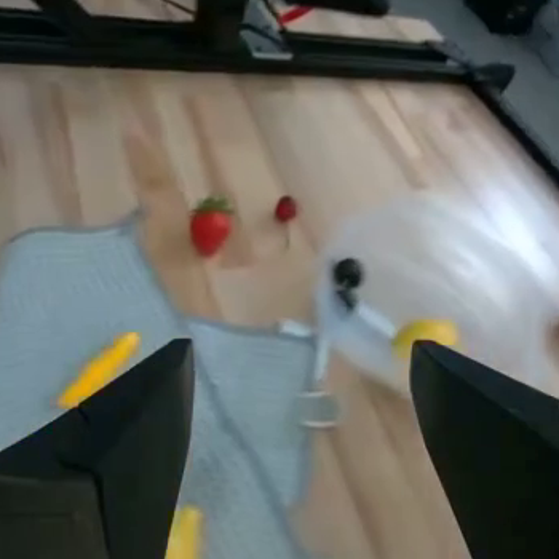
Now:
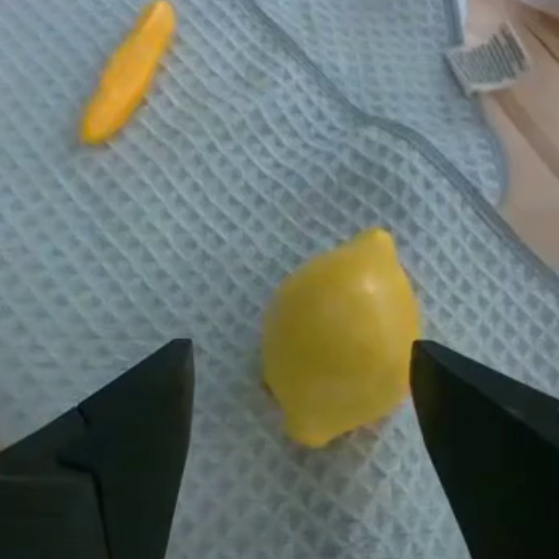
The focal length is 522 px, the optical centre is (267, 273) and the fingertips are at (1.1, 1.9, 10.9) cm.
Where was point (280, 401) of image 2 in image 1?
out of view
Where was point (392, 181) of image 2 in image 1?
[224, 476]
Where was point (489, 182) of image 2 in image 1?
[290, 490]
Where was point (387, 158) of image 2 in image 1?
[228, 461]
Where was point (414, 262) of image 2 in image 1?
[220, 532]
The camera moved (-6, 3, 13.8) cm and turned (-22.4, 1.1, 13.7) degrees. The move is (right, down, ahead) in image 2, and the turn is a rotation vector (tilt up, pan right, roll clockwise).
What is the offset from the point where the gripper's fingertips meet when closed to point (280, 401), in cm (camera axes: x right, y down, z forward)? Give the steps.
Match in image 1: out of view, so can't triangulate
Estimated depth: about 13.8 cm
Right of the camera = (x - centre x) * depth / focal length = (280 - 267) * 13.8 / 522 = 0.3 cm
Down from the camera = (y - centre y) * depth / focal length = (401 - 273) * 13.8 / 522 = 3.4 cm
From the fingertips = (right, down, depth) - fingertips = (0.3, 3.4, 13.8) - (1.1, 1.9, 10.9) = (-0.8, 1.5, 2.9) cm
Would closing now pinch that exact spot? no
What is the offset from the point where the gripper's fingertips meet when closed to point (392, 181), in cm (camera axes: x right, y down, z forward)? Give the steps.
Match in image 1: (224, 476)
Lens distortion: small
Corrected for the turn = (224, 476) rotated by (22.4, -1.1, -13.7) degrees = (240, 270)
Parallax in x = 240 - 392 = -152 px
Pixels from centre = 240 - 267 = -27 px
Depth = (focal length * move right - pixels from centre * move ahead) / parallax = (522 * (-6) - (-27) * 13.8) / (-152) = (-3132 - (-372.6)) / (-152) = -2759.4 / (-152) = 18.2 cm
Right of the camera = (x - centre x) * depth / focal length = (392 - 267) * 18.2 / 522 = 4.4 cm
Down from the camera = (y - centre y) * depth / focal length = (181 - 273) * 18.2 / 522 = -3.2 cm
From the fingertips = (right, down, depth) - fingertips = (4.4, -3.2, 18.2) - (1.1, 1.9, 10.9) = (3.3, -5.1, 7.3) cm
Would closing now pinch that exact spot? no
